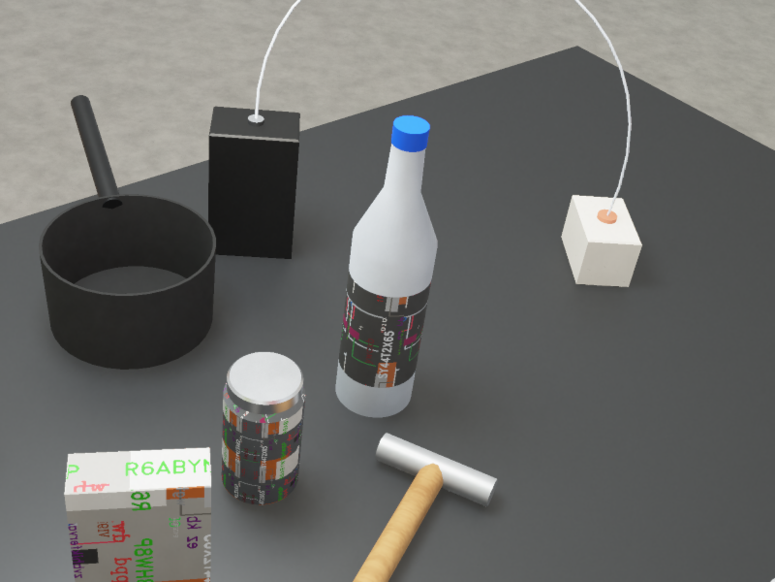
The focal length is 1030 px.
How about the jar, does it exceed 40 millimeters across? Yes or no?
Yes.
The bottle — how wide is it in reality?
Approximately 73 millimeters.
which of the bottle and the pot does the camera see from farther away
The pot.
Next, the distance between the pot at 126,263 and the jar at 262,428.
Approximately 376 millimeters.
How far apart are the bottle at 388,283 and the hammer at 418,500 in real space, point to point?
Approximately 189 millimeters.
